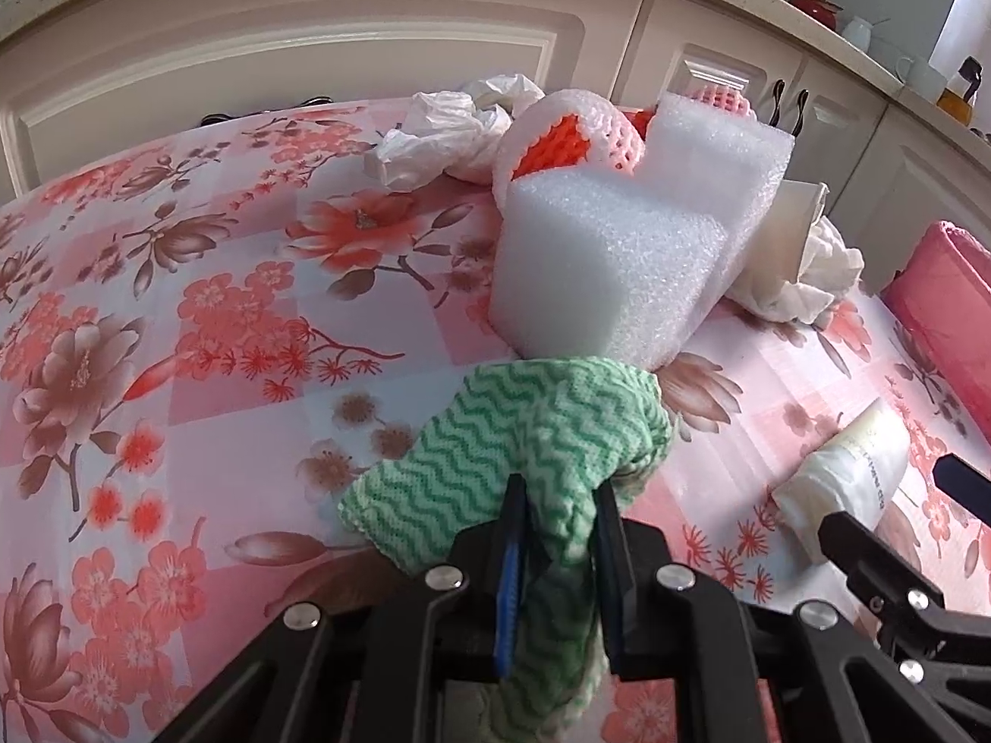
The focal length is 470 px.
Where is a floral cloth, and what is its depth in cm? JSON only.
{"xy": [206, 325], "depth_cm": 15.5}
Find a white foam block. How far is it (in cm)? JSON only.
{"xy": [602, 267], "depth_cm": 13.1}
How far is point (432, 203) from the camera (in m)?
0.241
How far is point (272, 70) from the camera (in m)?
0.284
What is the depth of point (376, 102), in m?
0.331
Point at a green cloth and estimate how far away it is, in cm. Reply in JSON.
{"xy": [572, 425], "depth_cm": 11.7}
